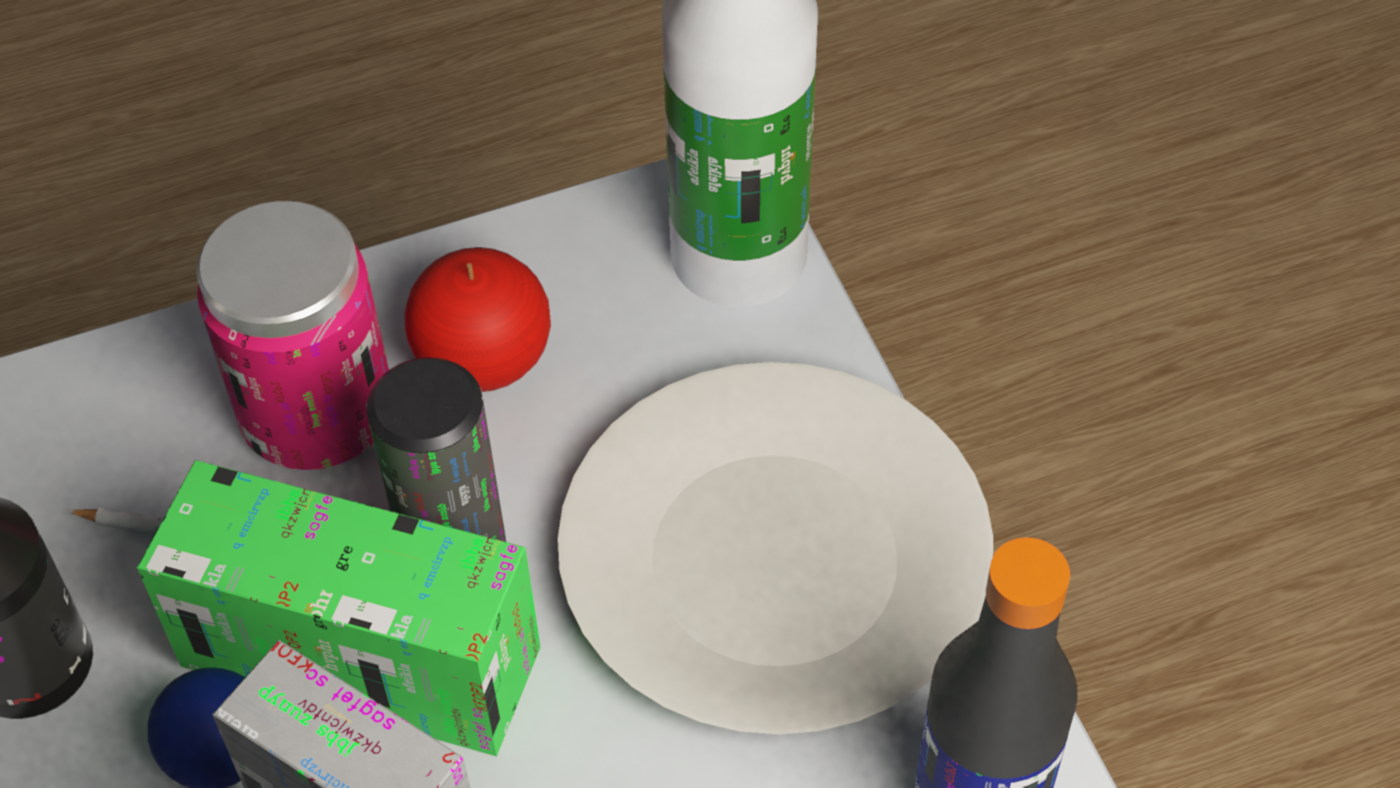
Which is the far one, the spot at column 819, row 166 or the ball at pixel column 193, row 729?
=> The spot at column 819, row 166
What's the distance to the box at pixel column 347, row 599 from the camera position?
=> 37.8 in
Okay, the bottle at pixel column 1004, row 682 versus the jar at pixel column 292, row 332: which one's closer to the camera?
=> The bottle
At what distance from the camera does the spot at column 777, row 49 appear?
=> 40.3 in
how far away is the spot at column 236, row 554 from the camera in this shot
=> 38.4 in
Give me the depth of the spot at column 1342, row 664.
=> 72.0 in
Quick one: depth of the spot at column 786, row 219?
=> 44.4 in
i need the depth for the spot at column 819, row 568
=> 42.3 in
